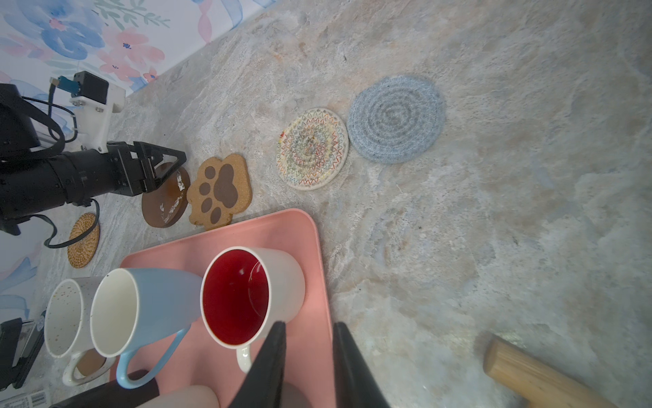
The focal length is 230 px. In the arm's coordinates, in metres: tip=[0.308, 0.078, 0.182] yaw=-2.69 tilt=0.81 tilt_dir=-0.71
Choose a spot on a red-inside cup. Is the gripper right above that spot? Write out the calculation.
Red-inside cup: at (243, 293)
Going straight down, the gripper lands at: (373, 295)
Gap right in the picture ≈ -0.155 m
Gap up in the picture ≈ -0.001 m
Picture right, in the arm's axes = (cos(yaw), sin(yaw)) = (cos(-2.69), sin(-2.69)) = (-0.900, -0.436)
Picture up, in the arm's axes = (-sin(yaw), cos(yaw)) = (0.436, -0.900)
Move = gap right · picture right + gap up · picture up = -0.155 · (-0.900, -0.436) + (-0.001) · (0.436, -0.900) = (0.139, 0.068) m
Goal = tip + move = (0.308, 0.078) + (0.139, 0.068) = (0.447, 0.146) m
Distance to move = √(0.139² + 0.068²) = 0.155 m
Lined up (within 0.02 m)? 0.155 ≥ 0.02, so no
